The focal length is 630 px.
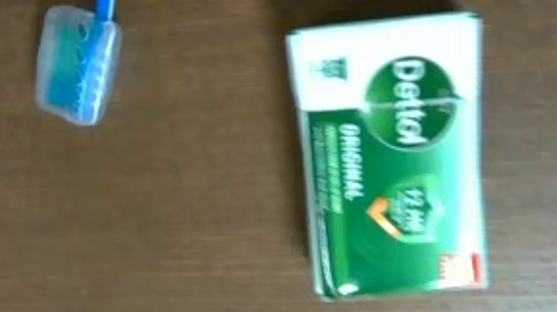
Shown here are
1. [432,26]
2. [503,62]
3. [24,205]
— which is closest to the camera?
[432,26]

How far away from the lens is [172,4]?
0.219 m

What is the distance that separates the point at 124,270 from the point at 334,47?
0.118 metres

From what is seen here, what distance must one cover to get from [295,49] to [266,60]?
0.094 ft

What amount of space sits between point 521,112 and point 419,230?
57mm

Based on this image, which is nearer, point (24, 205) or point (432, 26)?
point (432, 26)

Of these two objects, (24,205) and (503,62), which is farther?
(24,205)

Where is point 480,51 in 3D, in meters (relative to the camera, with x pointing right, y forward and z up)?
(0.068, 0.210, 0.035)

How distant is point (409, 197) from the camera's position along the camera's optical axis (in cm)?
19.3

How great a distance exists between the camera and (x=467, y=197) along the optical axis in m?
0.192

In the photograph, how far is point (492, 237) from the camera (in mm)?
220

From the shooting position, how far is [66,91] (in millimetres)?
210

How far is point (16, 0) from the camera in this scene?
0.737 ft

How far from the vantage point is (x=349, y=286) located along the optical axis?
0.201m

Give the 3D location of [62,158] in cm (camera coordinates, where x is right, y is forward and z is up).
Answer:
(-8.0, 23.3, -0.1)

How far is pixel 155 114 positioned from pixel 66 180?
4.3 cm

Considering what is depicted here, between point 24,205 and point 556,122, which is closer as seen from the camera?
point 556,122

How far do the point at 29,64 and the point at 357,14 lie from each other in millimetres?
118

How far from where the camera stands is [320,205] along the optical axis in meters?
0.198

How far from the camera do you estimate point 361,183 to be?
0.194 metres

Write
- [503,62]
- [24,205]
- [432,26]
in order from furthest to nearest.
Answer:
[24,205] → [503,62] → [432,26]

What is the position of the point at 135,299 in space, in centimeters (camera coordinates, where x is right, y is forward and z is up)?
(-5.5, 23.9, -5.6)
